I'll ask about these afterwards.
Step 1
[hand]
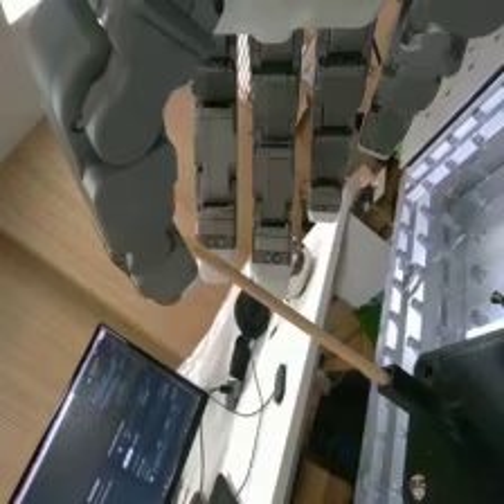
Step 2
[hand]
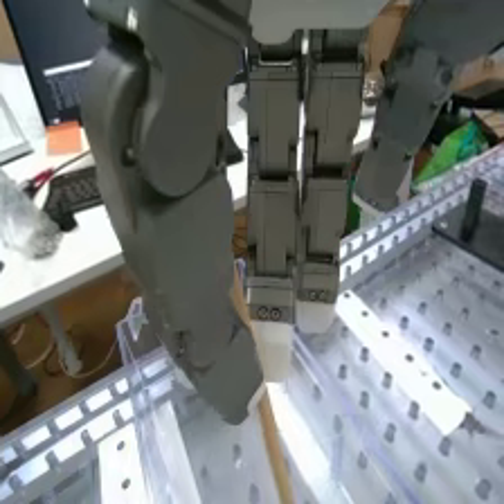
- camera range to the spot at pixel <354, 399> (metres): 0.24
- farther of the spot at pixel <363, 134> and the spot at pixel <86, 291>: spot at pixel <86, 291>
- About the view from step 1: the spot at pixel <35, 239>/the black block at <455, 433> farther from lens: spot at pixel <35, 239>
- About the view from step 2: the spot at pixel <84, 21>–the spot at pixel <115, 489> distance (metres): 0.81
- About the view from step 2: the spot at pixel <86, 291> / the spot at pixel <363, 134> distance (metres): 1.54
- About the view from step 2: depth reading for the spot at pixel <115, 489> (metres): 0.22
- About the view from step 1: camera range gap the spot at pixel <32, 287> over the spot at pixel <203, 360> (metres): 1.45
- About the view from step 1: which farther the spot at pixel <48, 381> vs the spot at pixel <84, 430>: spot at pixel <48, 381>
